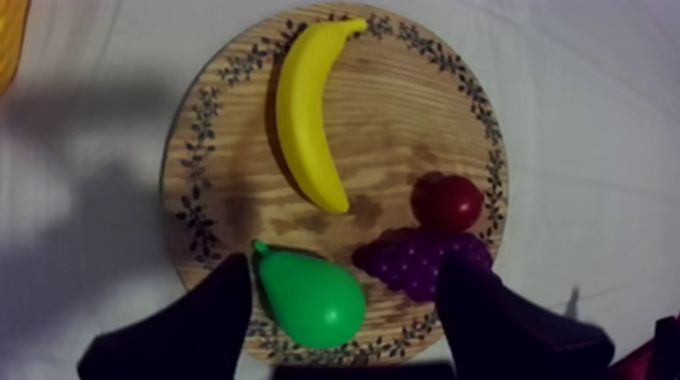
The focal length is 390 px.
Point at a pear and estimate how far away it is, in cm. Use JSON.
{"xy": [309, 299], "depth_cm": 25.9}
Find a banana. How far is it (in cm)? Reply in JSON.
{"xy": [304, 121], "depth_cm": 26.8}
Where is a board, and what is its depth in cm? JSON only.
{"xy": [202, 152], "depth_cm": 27.2}
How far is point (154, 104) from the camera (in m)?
0.266
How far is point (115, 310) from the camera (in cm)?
25.8
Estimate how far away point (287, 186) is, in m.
0.307
